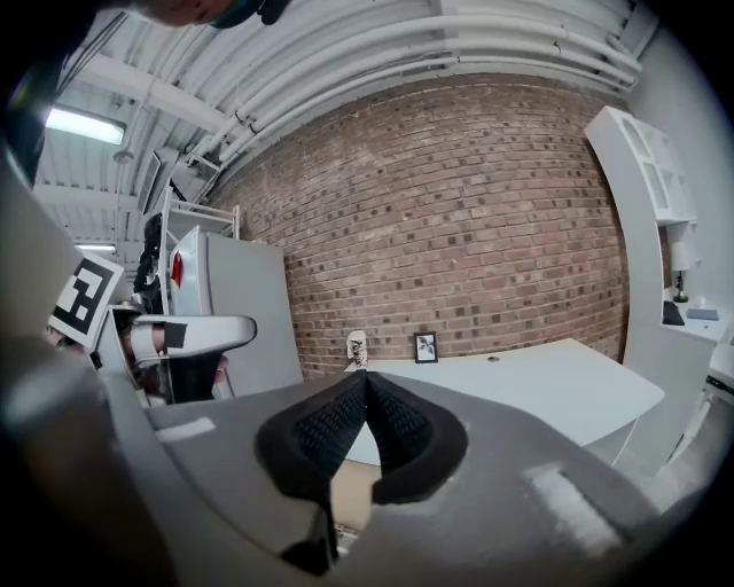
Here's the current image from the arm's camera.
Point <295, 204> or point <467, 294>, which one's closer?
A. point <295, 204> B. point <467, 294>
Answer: B. point <467, 294>
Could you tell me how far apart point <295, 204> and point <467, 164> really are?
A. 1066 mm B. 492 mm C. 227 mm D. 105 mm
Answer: A. 1066 mm
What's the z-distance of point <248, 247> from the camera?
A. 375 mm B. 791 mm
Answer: B. 791 mm
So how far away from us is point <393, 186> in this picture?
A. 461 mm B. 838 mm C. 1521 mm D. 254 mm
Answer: B. 838 mm
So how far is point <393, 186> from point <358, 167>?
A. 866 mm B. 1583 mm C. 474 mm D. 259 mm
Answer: D. 259 mm
